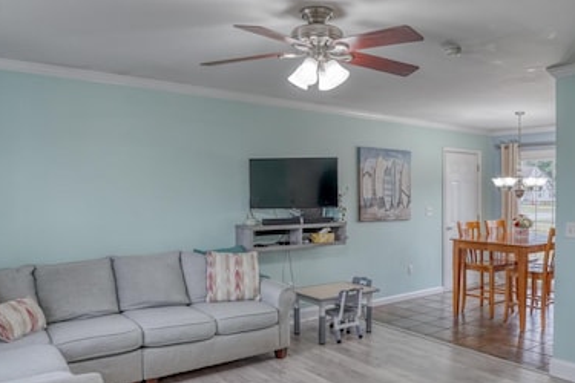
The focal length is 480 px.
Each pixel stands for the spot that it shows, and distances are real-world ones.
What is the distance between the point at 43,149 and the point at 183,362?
6.53 feet

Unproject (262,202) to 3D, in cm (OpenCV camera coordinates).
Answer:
(-22, 12, 488)

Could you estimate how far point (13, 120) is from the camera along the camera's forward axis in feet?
12.9

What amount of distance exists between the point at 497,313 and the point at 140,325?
4.02m

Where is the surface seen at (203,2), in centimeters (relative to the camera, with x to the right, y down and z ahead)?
(-42, -97, 257)

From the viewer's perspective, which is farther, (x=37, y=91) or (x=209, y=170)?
(x=209, y=170)

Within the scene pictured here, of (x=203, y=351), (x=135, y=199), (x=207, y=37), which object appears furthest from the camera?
(x=135, y=199)

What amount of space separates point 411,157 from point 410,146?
145mm

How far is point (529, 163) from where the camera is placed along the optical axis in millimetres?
6980

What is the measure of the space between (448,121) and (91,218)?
179 inches

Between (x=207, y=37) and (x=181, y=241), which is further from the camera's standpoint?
(x=181, y=241)

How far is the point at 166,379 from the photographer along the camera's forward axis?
3783mm

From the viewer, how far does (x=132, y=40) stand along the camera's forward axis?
130 inches

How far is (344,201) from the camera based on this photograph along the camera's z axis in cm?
564

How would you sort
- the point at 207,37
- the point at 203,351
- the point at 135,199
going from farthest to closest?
the point at 135,199
the point at 203,351
the point at 207,37

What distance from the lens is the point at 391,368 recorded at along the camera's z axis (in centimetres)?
379

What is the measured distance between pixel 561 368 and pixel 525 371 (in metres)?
0.28

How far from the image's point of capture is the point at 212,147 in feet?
15.7

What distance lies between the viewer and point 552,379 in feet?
11.3

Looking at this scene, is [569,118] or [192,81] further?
[192,81]

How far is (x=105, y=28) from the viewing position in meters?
3.07

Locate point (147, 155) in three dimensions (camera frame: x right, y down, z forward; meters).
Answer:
(-1.21, -0.31, 4.46)

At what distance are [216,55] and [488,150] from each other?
5.24 metres
